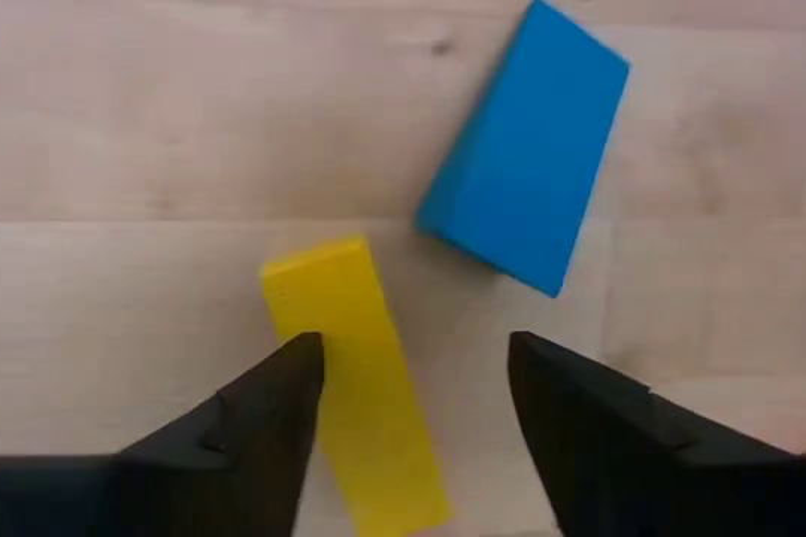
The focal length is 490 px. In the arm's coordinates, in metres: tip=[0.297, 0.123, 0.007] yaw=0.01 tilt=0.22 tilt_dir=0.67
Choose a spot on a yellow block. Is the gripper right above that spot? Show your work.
Yellow block: at (321, 285)
Where the gripper would land: (408, 357)
Gap right in the picture ≈ -0.019 m
Gap up in the picture ≈ 0.017 m
Picture right, in the arm's axes = (cos(yaw), sin(yaw)) = (cos(0.01), sin(0.01)) = (1.000, 0.010)
Picture up, in the arm's axes = (-sin(yaw), cos(yaw)) = (-0.010, 1.000)
Move = gap right × picture right + gap up × picture up = -0.019 × (1.000, 0.010) + 0.017 × (-0.010, 1.000) = (-0.019, 0.017) m
Target = tip + move = (0.297, 0.123) + (-0.019, 0.017) = (0.278, 0.140) m
Distance to move = √((-0.019)² + 0.017²) = 0.025 m
Lined up (within 0.02 m)? 0.025 ≥ 0.02, so no
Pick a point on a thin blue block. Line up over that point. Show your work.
Thin blue block: at (506, 199)
Where the gripper would land: (408, 357)
Gap right in the picture ≈ 0.020 m
Gap up in the picture ≈ 0.036 m
Picture right, in the arm's axes = (cos(yaw), sin(yaw)) = (cos(0.01), sin(0.01)) = (1.000, 0.010)
Picture up, in the arm's axes = (-sin(yaw), cos(yaw)) = (-0.010, 1.000)
Move = gap right × picture right + gap up × picture up = 0.020 × (1.000, 0.010) + 0.036 × (-0.010, 1.000) = (0.020, 0.036) m
Target = tip + move = (0.297, 0.123) + (0.020, 0.036) = (0.317, 0.159) m
Distance to move = √(0.020² + 0.036²) = 0.041 m
Lined up to begin with (within 0.02 m)? 0.041 ≥ 0.02, so no
